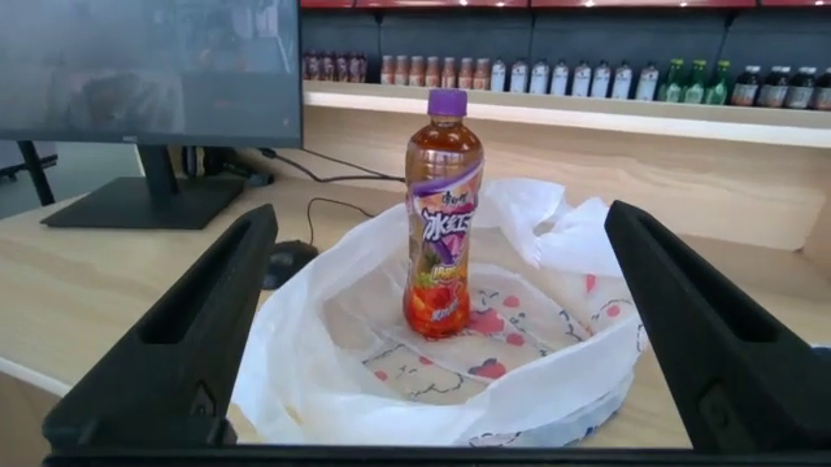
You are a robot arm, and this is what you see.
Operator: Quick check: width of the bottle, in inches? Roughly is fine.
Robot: ~2 inches
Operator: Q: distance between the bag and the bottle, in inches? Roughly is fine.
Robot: ~6 inches
